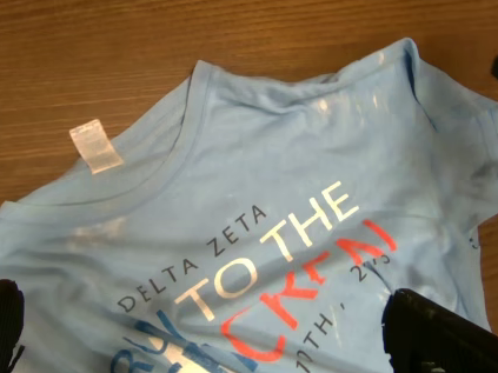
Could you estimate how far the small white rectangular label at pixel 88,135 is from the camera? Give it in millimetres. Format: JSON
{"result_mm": 325}

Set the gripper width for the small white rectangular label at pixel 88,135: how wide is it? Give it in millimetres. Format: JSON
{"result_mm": 25}

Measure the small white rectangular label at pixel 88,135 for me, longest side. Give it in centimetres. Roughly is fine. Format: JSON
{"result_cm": 4}

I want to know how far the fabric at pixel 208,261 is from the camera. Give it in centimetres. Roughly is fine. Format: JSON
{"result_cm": 32}

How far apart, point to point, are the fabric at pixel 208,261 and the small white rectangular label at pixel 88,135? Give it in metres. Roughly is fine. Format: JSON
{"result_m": 0.15}

